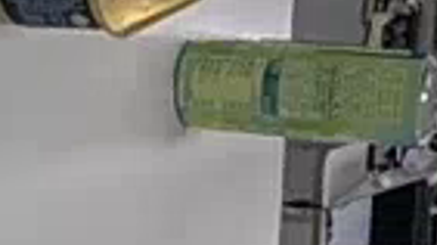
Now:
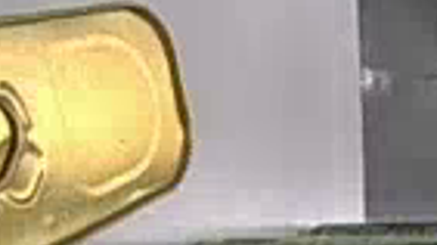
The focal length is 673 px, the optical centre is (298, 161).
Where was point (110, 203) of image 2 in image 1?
[170, 0]
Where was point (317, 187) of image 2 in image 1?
[261, 10]
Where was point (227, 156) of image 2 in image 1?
out of view
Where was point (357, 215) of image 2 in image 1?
[286, 36]
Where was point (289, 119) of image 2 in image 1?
out of view
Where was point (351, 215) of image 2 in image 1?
[282, 36]
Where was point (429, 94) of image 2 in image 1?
out of view
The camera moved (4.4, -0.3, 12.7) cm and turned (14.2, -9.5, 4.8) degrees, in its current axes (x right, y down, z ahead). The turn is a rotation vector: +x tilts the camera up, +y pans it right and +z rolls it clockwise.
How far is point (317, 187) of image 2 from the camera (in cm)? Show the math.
Same point in image 1: (261, 10)
Lens distortion: small
With the camera's turn undone = (261, 10) rotated by (-14.2, 9.5, -4.8) degrees = (368, 178)
Shift in x = 368 − 317 = 51 px
Pixels from centre = 368 − 298 = 70 px
Depth = (focal length × move right − pixels from centre × move ahead) ÷ shift = (673 × 4.4 − 70 × 12.7) ÷ 51 = (2961.2 − 889) ÷ 51 = 2072.2 ÷ 51 = 40.6 cm
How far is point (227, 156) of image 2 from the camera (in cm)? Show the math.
Same point in image 1: out of view, so can't triangulate
Depth by eye ≈ 32.4 cm
